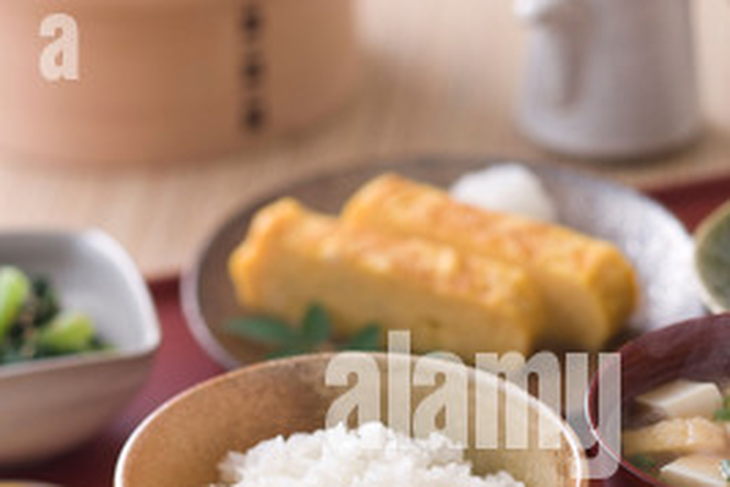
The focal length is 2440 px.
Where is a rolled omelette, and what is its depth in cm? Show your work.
Location: (384, 283)
Edges: (236, 247), (539, 321)
Size in the image = √((539 - 236)² + (321 - 247)²) = 312 px
Physical size ≈ 11.0 cm
Distance = focal length × physical size / size in the image = 2440 × 11.0 / 312 = 86.0 cm
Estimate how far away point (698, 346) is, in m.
0.712
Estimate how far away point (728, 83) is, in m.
1.130
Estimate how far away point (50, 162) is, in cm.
106.2
